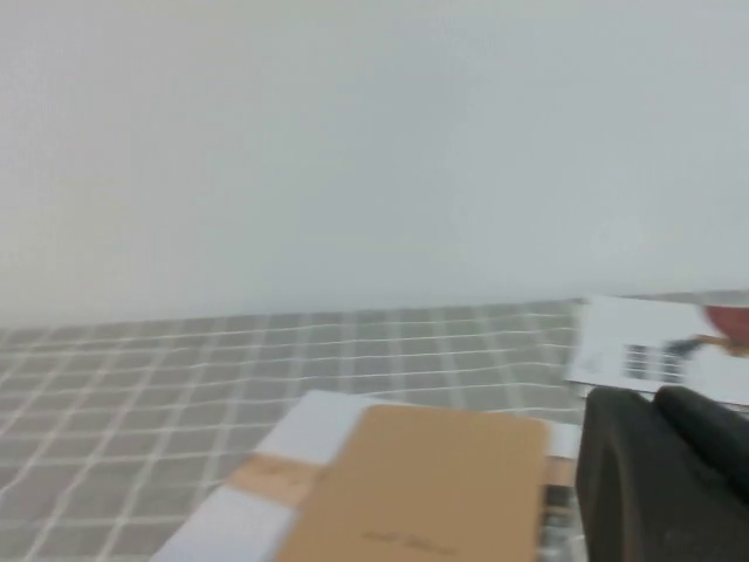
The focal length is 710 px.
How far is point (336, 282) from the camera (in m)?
0.786
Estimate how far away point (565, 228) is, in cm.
77.0
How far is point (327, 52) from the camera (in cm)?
67.6
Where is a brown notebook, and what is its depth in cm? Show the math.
Position in the image: (427, 485)
Endpoints: (318, 483), (542, 483)
Size in the image = 542 - 318 = 224 px
True size ≈ 14.7 cm
Depth = focal length × true size / size in the image = 710 × 14.7 / 224 = 46.6 cm
